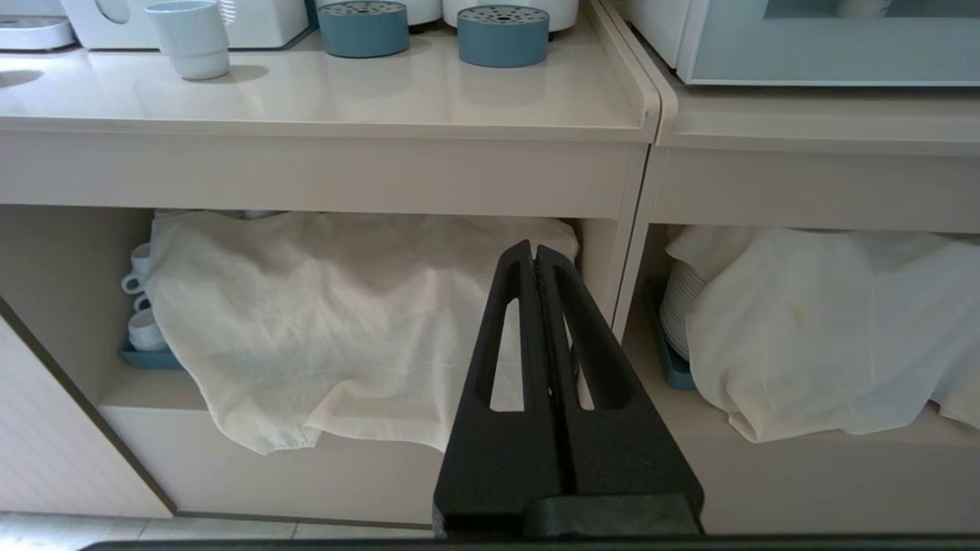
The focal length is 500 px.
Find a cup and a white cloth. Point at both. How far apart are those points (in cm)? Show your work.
Cup: at (188, 25), depth ≈ 54.9 cm
White cloth: at (318, 307), depth ≈ 77.5 cm
Gap in the image plane ≈ 33.3 cm
Depth gap = 77.5 − 54.9 = 22.6 cm
Straight-line distance = √(gap in the image plane² + depth gap²) = √(33.3² + 22.6²) = 40.2 cm
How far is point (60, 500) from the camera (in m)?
1.013
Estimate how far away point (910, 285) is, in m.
0.686
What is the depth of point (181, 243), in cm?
83.1
